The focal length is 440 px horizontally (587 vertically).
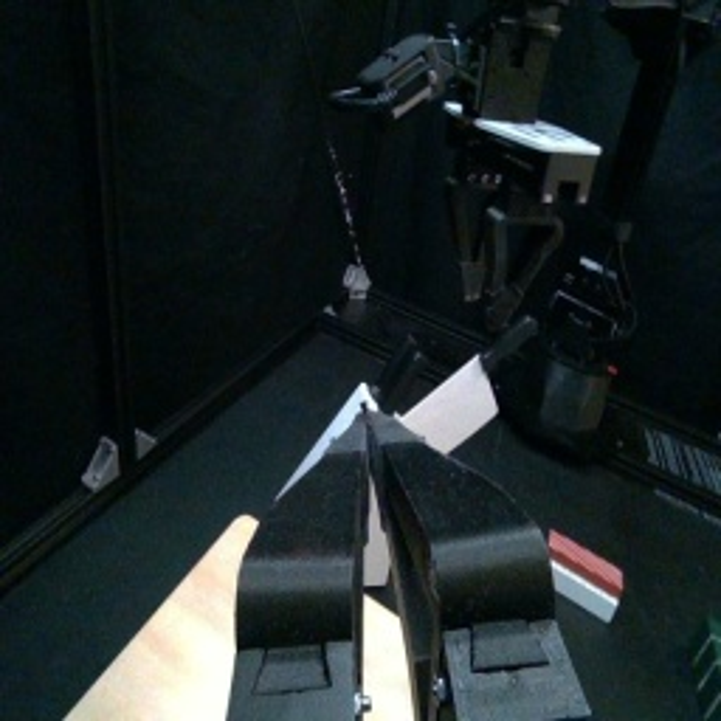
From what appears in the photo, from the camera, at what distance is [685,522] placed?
0.592 meters

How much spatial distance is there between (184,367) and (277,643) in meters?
0.493

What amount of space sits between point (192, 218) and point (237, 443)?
204 millimetres

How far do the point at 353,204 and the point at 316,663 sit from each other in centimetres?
81.2

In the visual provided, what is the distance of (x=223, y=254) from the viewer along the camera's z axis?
0.538 m

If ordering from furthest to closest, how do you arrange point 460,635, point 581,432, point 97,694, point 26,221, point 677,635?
point 581,432 → point 677,635 → point 26,221 → point 97,694 → point 460,635

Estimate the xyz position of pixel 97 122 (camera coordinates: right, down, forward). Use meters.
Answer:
(-0.209, -0.143, 0.346)

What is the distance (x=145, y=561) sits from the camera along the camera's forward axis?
40.6cm

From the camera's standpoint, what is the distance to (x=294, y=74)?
0.579 meters

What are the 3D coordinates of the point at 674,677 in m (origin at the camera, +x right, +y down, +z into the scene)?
(0.301, 0.227, 0.422)

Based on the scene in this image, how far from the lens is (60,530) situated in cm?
39.9

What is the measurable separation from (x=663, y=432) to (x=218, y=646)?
2.502 feet

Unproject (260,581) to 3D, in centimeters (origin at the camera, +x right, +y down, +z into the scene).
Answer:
(-1.7, 2.7, 7.2)

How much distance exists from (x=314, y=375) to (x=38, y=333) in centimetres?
37.3

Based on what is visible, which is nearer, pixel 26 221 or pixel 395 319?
pixel 26 221

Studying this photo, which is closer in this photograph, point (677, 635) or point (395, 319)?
point (677, 635)

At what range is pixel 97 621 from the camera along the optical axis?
0.361 m

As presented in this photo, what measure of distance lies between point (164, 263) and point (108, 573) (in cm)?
22.9

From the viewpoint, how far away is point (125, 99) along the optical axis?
37.5 centimetres

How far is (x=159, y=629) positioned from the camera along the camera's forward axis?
0.241 meters

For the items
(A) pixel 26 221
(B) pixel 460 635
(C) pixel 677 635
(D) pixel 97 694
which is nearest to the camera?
(B) pixel 460 635

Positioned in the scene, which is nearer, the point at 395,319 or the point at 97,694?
the point at 97,694

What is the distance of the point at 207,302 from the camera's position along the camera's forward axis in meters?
0.530
